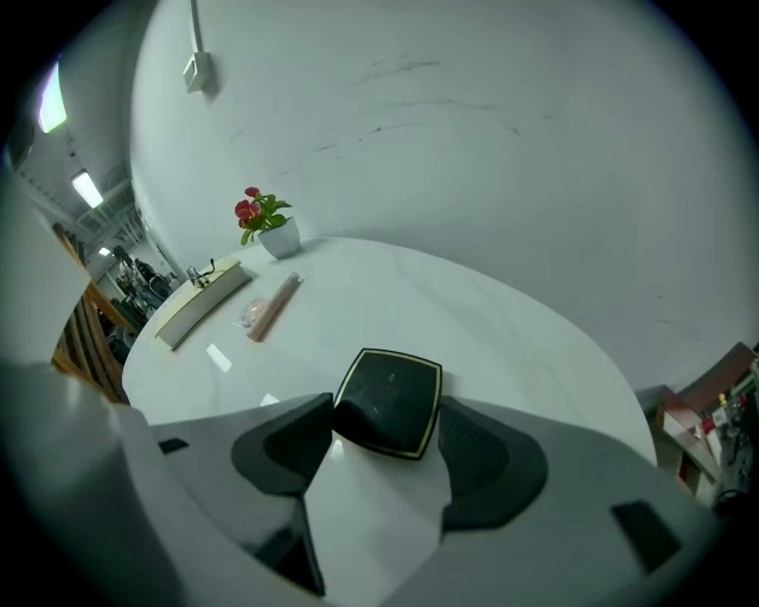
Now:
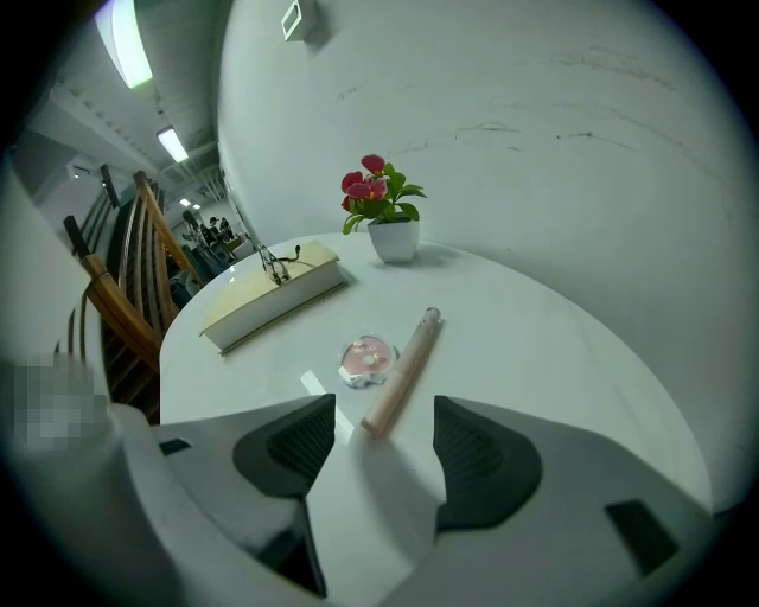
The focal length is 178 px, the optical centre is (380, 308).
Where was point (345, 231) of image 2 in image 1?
[243, 243]
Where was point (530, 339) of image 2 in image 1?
[354, 273]
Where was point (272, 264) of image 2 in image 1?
[198, 279]
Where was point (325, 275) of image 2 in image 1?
[234, 275]
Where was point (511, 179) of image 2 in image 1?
[341, 179]
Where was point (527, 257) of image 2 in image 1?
[368, 228]
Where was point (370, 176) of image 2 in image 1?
[252, 201]
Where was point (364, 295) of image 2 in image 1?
[264, 284]
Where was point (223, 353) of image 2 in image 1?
[173, 350]
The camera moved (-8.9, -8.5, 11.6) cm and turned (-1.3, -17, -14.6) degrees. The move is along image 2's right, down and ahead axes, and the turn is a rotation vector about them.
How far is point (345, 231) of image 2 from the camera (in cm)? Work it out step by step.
Same point in image 1: (243, 243)
Lens distortion: too large to triangulate
Depth ≈ 25.6 cm
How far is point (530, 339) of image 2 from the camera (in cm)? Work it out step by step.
Same point in image 1: (354, 273)
Lens distortion: too large to triangulate
Depth ≈ 13.8 cm
